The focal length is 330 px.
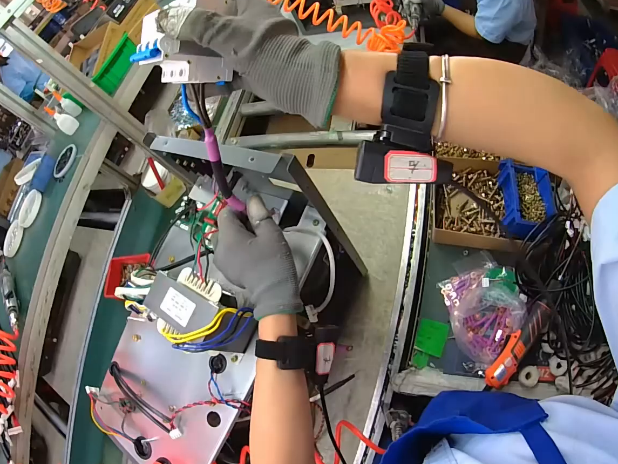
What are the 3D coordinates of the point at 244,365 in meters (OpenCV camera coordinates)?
(-0.085, 0.181, 0.419)

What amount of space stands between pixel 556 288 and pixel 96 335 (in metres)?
1.292

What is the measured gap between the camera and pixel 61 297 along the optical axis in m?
1.006

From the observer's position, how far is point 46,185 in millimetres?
629

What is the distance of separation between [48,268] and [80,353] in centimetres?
56.7

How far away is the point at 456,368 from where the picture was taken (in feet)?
1.841

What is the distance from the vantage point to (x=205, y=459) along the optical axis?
38.0 cm

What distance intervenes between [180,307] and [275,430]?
178 mm

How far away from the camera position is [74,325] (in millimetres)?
961

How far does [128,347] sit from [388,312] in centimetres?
51.3

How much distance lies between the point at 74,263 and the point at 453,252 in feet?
4.148

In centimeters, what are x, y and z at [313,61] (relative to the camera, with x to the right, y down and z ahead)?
(0.5, -11.1, 19.6)

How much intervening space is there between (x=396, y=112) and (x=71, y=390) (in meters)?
1.281

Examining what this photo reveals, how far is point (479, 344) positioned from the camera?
1.831ft

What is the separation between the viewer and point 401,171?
0.227 m

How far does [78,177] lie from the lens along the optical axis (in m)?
0.605

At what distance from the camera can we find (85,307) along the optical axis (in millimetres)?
965

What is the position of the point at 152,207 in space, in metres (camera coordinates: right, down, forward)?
(-0.507, -0.084, 0.999)
